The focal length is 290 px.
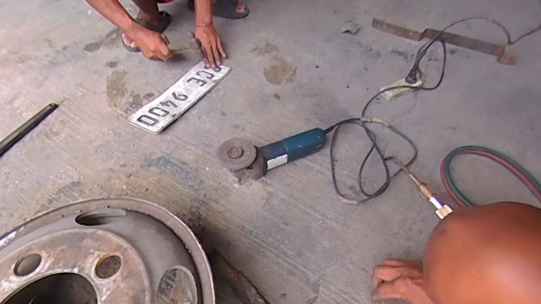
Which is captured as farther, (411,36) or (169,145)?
(411,36)

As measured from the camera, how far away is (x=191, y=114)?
937 mm

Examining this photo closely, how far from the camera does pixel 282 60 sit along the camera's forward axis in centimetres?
109.2

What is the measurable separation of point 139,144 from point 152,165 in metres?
0.101

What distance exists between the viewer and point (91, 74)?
110.7cm

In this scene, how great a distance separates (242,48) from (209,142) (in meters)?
0.515

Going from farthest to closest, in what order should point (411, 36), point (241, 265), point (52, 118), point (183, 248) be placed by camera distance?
point (411, 36), point (52, 118), point (241, 265), point (183, 248)

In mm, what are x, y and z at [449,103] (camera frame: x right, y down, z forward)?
(572, -154, 928)

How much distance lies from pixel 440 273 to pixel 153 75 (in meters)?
1.066

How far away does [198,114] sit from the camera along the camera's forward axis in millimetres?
941

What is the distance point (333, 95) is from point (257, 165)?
409 millimetres

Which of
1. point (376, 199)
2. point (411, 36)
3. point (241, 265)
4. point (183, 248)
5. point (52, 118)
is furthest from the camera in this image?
point (411, 36)

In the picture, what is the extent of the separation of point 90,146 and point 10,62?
2.334ft

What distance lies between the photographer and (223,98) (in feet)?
3.180

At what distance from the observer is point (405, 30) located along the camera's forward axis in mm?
1152

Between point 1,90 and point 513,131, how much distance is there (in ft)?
5.612

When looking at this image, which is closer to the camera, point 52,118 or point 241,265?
point 241,265

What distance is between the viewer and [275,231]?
662 mm

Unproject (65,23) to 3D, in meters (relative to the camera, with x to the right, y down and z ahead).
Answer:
(-0.987, -0.619, 1.401)

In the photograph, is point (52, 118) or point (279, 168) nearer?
point (279, 168)

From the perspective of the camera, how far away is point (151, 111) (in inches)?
36.52

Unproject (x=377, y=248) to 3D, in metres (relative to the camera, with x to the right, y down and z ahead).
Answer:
(0.231, 0.209, 0.628)

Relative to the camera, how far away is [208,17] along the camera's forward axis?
108.7 cm
